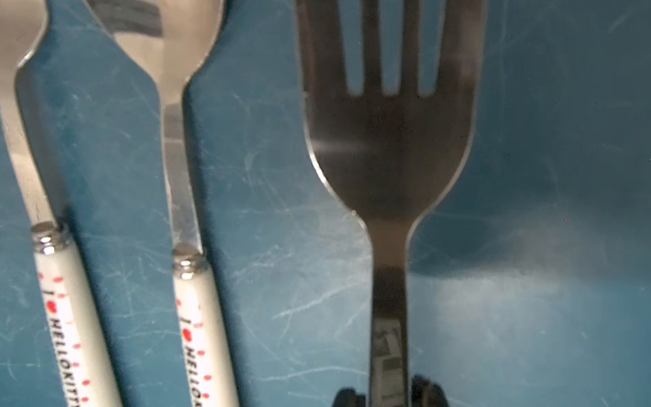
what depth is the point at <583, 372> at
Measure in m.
0.119
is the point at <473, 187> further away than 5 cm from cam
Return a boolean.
true
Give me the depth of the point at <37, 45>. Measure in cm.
12.4
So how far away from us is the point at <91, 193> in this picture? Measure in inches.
5.5
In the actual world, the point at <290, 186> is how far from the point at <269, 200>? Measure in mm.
7
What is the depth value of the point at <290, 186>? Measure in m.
0.121
